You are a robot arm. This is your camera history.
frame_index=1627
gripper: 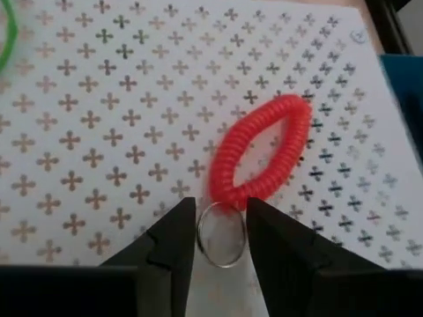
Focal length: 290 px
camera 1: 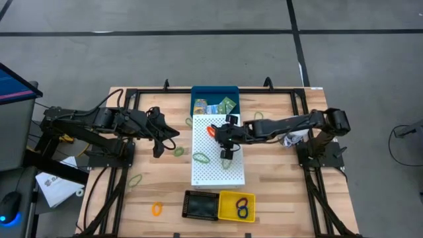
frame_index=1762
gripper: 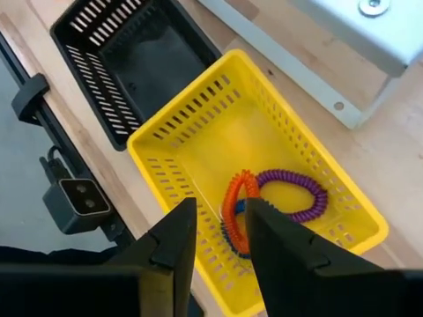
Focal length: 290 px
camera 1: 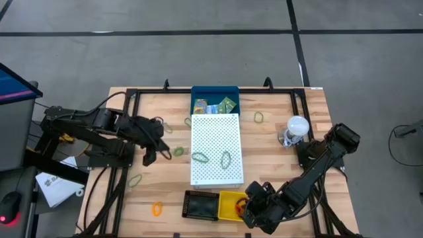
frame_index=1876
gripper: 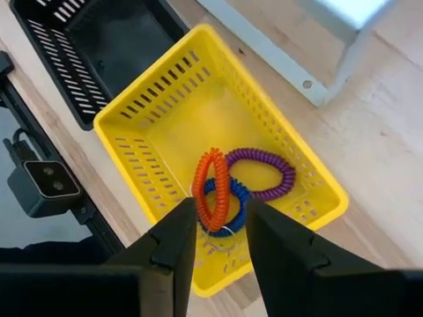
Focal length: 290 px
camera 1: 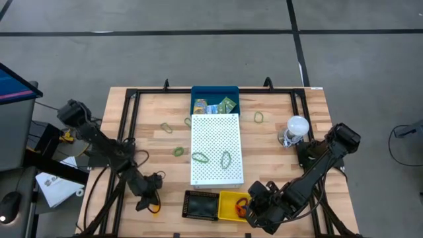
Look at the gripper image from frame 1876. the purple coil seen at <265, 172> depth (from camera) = 23.6 centimetres
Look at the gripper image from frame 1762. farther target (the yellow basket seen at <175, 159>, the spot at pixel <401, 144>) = the yellow basket seen at <175, 159>
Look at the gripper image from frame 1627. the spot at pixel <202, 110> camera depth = 12.8 centimetres
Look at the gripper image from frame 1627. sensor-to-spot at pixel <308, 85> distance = 15.1 centimetres
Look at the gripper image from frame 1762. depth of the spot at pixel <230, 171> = 25.4 centimetres
